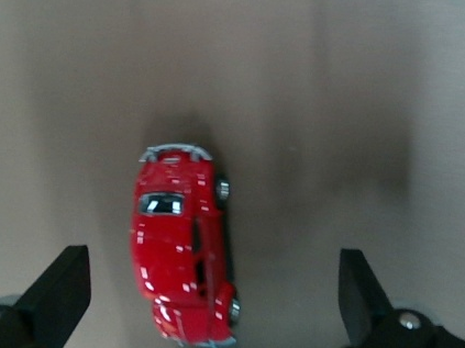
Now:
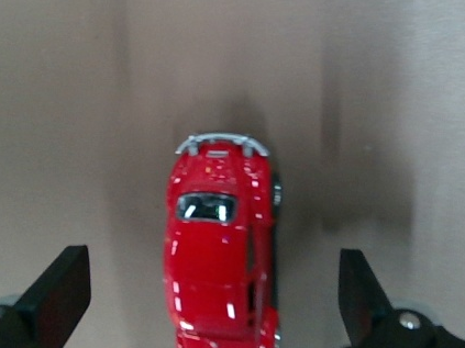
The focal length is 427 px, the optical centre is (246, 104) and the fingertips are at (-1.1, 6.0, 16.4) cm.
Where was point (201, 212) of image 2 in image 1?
[161, 207]
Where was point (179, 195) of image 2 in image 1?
[143, 195]
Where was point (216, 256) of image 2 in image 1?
[171, 242]
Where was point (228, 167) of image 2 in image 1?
[179, 170]
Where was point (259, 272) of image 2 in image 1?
[207, 254]
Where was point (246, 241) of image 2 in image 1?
[192, 230]
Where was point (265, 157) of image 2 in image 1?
[209, 161]
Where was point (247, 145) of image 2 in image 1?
[194, 152]
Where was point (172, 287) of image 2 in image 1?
[139, 269]
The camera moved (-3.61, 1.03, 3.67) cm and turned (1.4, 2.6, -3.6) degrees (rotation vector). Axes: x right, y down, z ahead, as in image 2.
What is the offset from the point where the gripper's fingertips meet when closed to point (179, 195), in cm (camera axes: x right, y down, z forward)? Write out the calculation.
Same point in image 1: (143, 195)
Lens distortion: small
With the camera's turn undone = (143, 195) rotated by (-1.4, -2.6, 3.6) degrees = (116, 200)
Parallax in x = 116 − 179 = -63 px
Pixels from centre = 116 − 246 = -130 px
Depth = (focal length × move right − pixels from centre × move ahead) / parallax = (427 × (-3.61) − (-130) × 3.67) / (-63) = (-1541.47 − (-477.1)) / (-63) = -1064.37 / (-63) = 16.9 cm
Right of the camera = (x − centre x) × depth / focal length = (179 − 246) × 16.9 / 427 = -2.7 cm
Down from the camera = (y − centre y) × depth / focal length = (195 − 104) × 16.9 / 427 = 3.6 cm
From the fingertips = (right, down, depth) − fingertips = (-2.7, 3.6, 16.9) − (-1.1, 6.0, 16.4) = (-1.6, -2.4, 0.5) cm
Is that point where the fingertips would close? no
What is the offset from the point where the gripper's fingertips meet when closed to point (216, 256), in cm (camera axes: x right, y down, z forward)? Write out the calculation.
Same point in image 1: (171, 242)
Lens distortion: small
With the camera's turn undone = (171, 242) rotated by (-1.4, -2.6, 3.6) degrees = (141, 249)
Parallax in x = 141 − 216 = -75 px
Pixels from centre = 141 − 246 = -105 px
Depth = (focal length × move right − pixels from centre × move ahead) / parallax = (427 × (-3.61) − (-105) × 3.67) / (-75) = (-1541.47 − (-385.35)) / (-75) = -1156.12 / (-75) = 15.4 cm
Right of the camera = (x − centre x) × depth / focal length = (216 − 246) × 15.4 / 427 = -1.1 cm
Down from the camera = (y − centre y) × depth / focal length = (256 − 104) × 15.4 / 427 = 5.5 cm
From the fingertips = (right, down, depth) − fingertips = (-1.1, 5.5, 15.4) − (-1.1, 6.0, 16.4) = (0.0, -0.5, -1.0) cm
Is that point where the fingertips would close? yes
